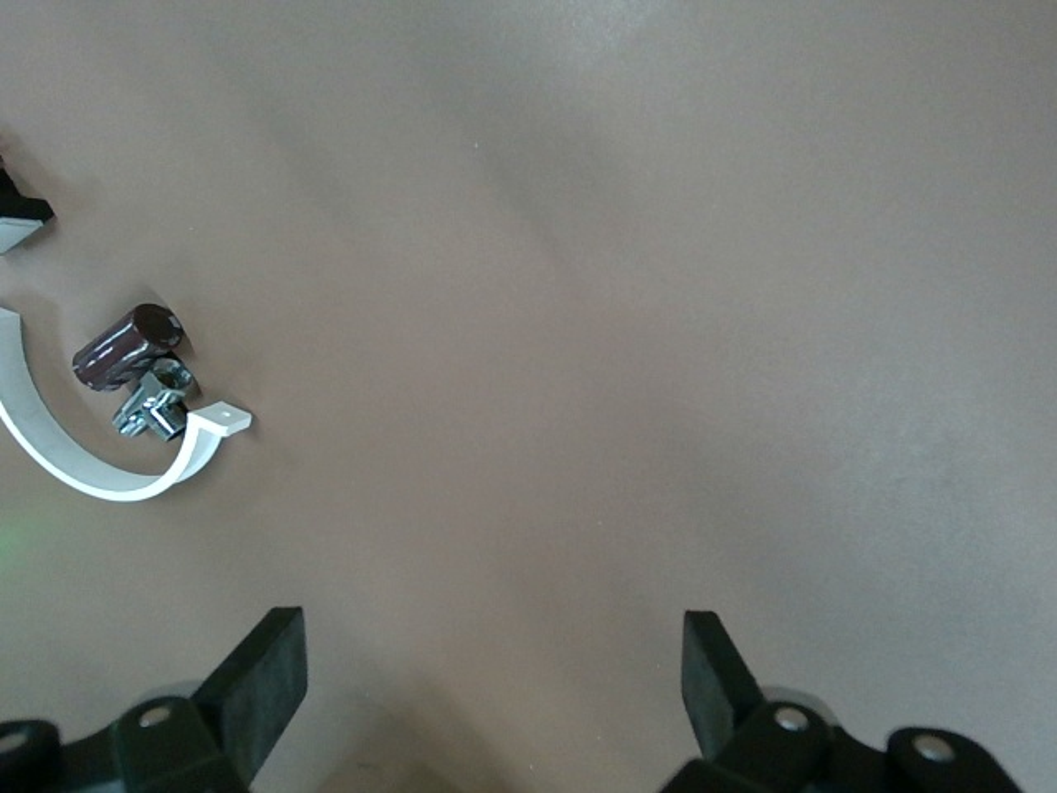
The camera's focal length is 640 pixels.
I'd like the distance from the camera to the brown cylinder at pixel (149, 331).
14.2in

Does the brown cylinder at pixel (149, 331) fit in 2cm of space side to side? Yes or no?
no

